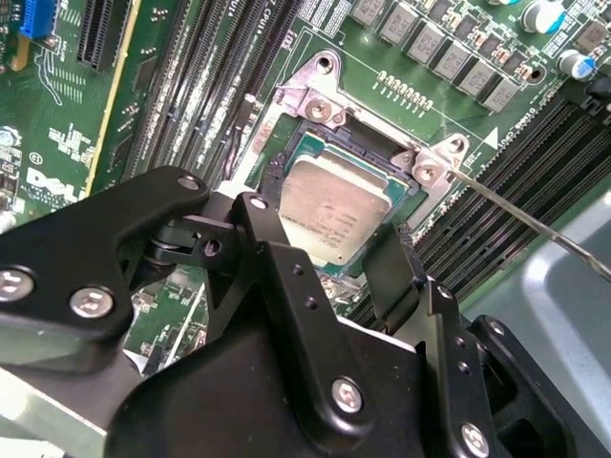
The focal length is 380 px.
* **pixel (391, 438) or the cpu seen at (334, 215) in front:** pixel (391, 438)
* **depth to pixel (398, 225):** 6.0 inches
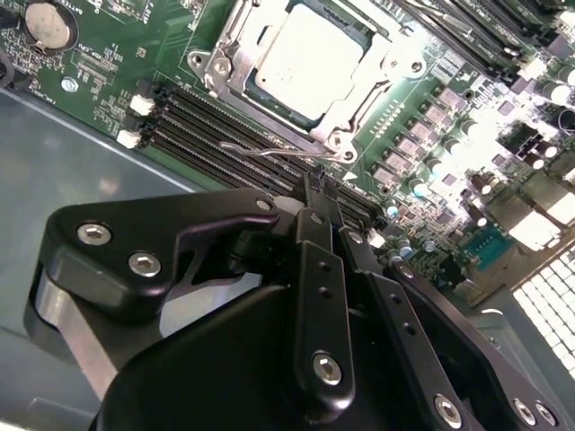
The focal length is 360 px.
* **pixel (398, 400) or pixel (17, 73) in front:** pixel (398, 400)
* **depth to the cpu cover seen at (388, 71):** 6.8 inches
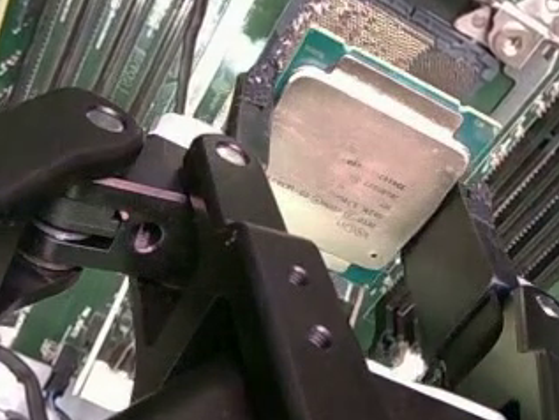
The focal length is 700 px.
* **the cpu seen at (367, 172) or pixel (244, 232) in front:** pixel (244, 232)
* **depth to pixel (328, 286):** 3.5 inches
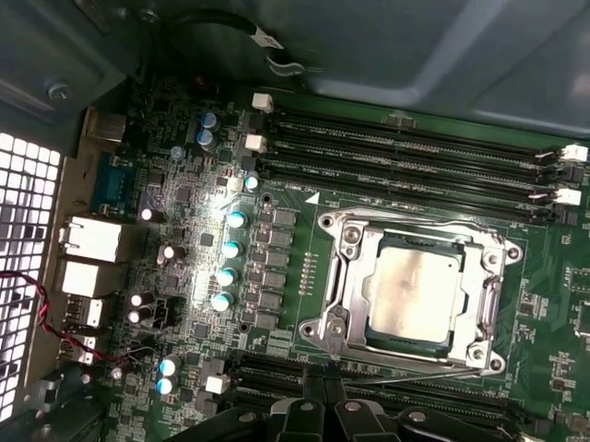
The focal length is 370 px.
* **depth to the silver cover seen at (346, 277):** 7.0 inches
